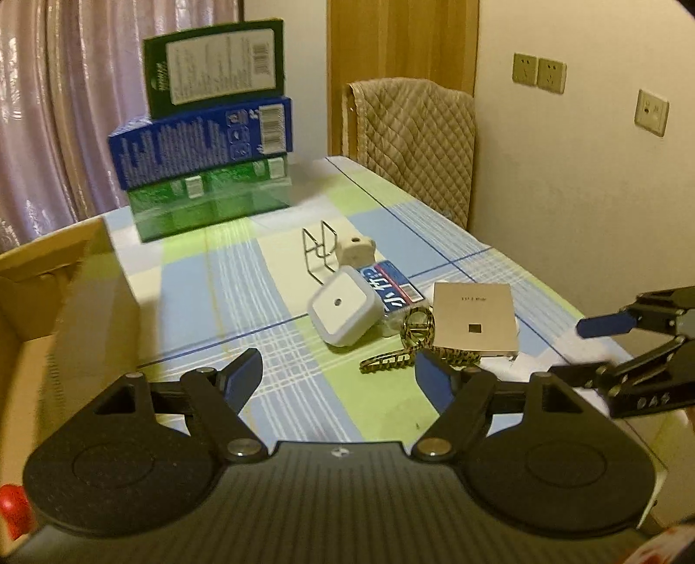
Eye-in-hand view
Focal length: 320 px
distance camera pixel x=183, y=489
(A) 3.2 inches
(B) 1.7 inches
(B) 1.7 inches
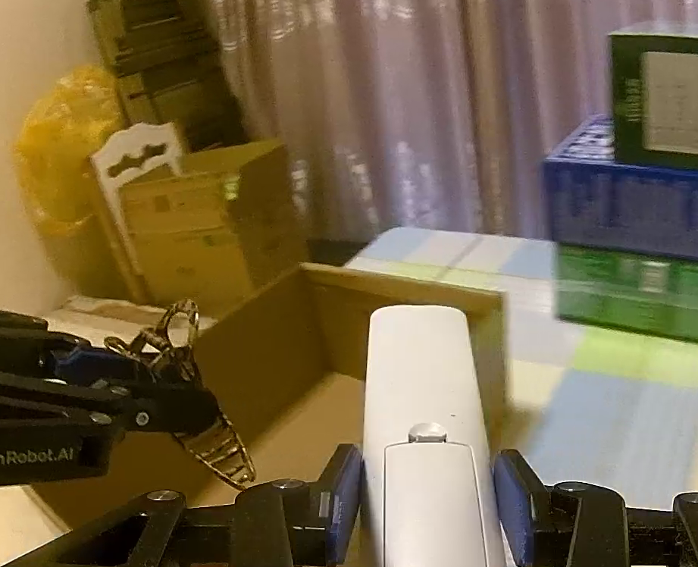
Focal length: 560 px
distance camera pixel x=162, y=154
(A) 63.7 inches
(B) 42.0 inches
(A) 63.7 inches
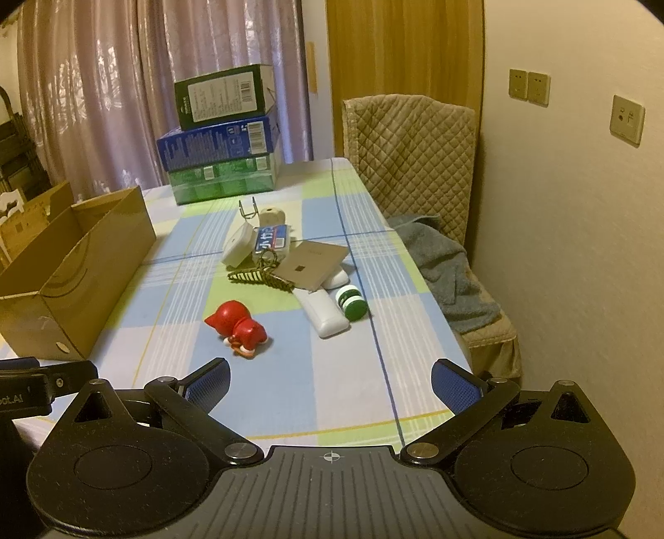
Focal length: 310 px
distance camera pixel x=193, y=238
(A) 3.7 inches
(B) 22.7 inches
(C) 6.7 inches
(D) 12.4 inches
(B) 22.7 inches
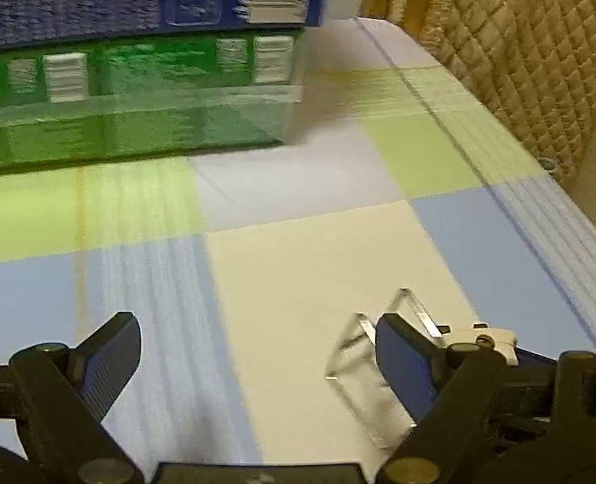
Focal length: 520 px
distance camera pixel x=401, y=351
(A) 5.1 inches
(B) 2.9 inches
(A) 5.1 inches
